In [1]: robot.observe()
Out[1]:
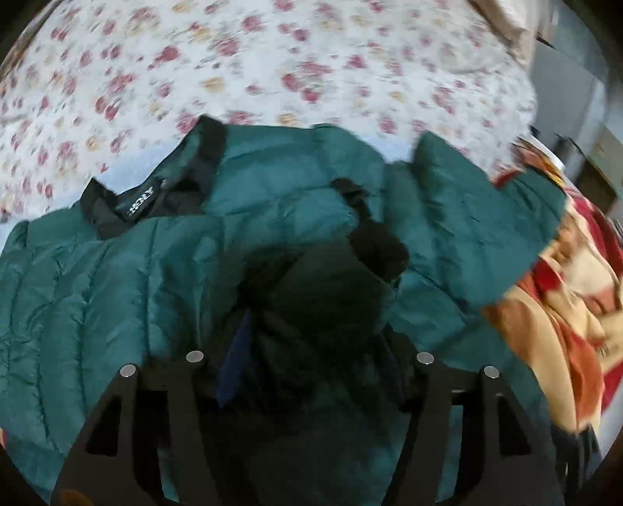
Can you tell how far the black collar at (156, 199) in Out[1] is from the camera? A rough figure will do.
I'd say 181 mm.
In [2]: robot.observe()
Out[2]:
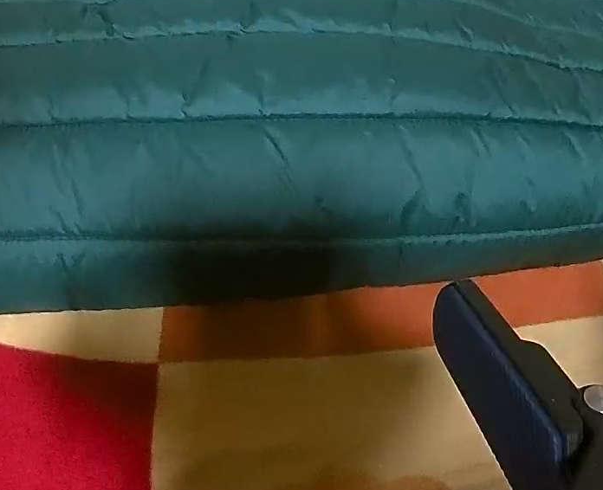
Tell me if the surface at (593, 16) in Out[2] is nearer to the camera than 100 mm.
no
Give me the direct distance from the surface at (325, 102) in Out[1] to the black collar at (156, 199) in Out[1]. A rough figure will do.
I get 234 mm.
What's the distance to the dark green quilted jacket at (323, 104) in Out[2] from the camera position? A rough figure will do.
Approximately 194 mm.
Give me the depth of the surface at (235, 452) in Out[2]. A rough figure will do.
It's about 223 mm away.
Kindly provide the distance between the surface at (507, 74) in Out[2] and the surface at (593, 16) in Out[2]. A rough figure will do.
~156 mm
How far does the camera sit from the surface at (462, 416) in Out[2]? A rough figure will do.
It's roughly 241 mm from the lens.
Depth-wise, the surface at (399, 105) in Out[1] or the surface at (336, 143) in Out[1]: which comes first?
The closer one is the surface at (336, 143) in Out[1].
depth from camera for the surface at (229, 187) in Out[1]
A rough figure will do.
That's 192 mm.
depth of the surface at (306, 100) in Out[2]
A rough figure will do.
Estimated at 193 mm.
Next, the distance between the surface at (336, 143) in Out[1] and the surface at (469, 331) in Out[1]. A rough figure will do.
I'd say 211 mm.
